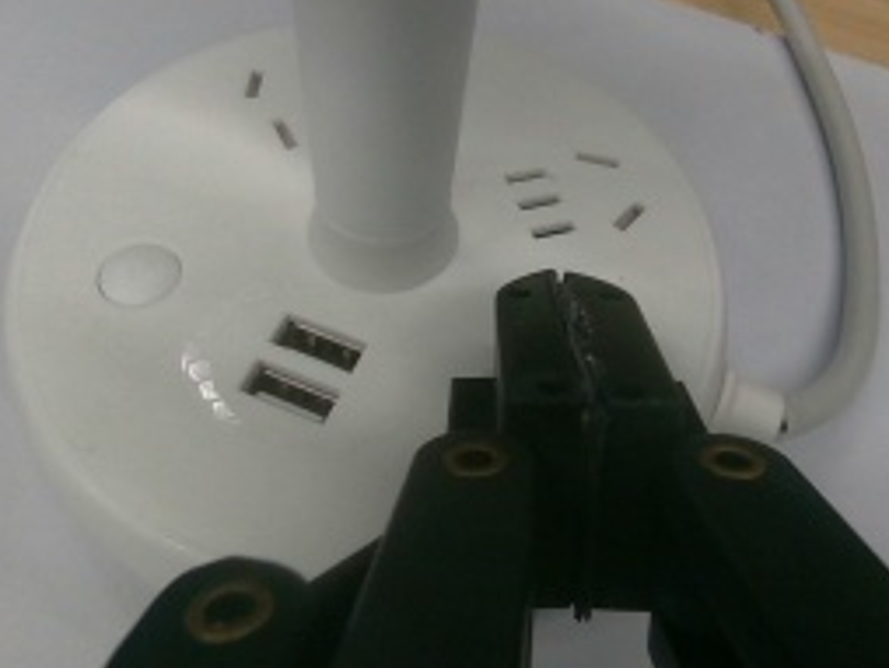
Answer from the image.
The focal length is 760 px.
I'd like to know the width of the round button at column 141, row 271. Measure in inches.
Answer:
0.5 in
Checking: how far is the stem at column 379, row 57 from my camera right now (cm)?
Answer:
8.5 cm
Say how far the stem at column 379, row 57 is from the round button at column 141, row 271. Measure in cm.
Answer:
5.7 cm
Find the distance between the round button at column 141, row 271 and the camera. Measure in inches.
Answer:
4.6 in
